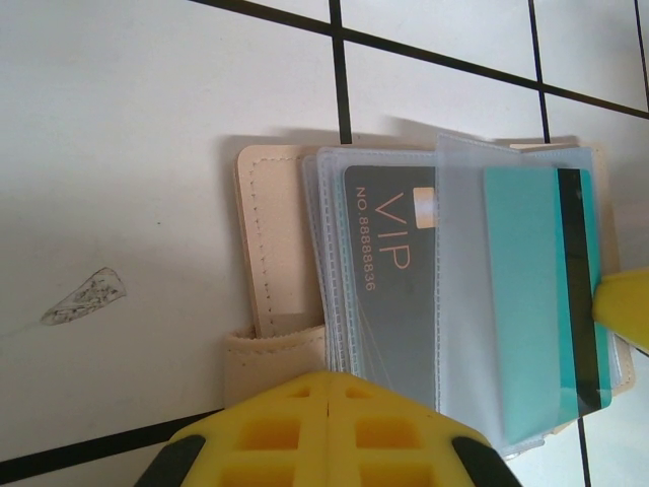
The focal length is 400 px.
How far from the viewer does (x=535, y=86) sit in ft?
0.54

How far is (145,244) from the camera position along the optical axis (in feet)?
0.28

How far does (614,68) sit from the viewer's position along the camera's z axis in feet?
0.65

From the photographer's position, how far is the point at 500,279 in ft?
0.40

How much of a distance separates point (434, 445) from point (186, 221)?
6.6 cm

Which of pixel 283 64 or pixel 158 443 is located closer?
pixel 158 443

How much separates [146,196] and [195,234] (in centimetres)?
1.3

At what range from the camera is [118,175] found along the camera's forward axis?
84mm

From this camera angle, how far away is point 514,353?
4.88 inches

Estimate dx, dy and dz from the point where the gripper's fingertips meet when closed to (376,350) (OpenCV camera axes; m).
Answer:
(0.012, -0.009, 0.004)

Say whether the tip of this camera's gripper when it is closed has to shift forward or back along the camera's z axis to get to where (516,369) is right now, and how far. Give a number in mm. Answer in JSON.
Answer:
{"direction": "forward", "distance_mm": 30}

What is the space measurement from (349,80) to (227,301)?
72mm

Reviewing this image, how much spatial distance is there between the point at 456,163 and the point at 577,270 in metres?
0.07

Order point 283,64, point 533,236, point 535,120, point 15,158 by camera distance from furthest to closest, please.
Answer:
point 535,120 → point 533,236 → point 283,64 → point 15,158

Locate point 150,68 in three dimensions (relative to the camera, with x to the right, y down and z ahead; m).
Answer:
(-0.038, -0.040, 0.089)

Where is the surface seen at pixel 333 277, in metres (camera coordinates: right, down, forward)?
(0.002, 0.007, 0.095)

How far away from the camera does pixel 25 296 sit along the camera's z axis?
0.244 feet

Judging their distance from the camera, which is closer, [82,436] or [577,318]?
[82,436]

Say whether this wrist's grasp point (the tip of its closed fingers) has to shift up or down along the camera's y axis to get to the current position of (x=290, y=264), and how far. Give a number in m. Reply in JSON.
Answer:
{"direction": "up", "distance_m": 0.030}

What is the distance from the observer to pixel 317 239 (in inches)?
3.75

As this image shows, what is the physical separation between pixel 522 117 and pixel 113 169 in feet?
0.48

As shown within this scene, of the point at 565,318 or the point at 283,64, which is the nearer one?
the point at 283,64

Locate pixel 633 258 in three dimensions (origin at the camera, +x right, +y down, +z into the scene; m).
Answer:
(0.148, 0.006, 0.189)

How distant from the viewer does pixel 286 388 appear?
82 millimetres

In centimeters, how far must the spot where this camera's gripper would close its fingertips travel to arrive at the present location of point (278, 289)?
2.7

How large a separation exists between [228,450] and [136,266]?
0.143ft

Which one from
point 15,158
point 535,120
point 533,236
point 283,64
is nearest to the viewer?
point 15,158
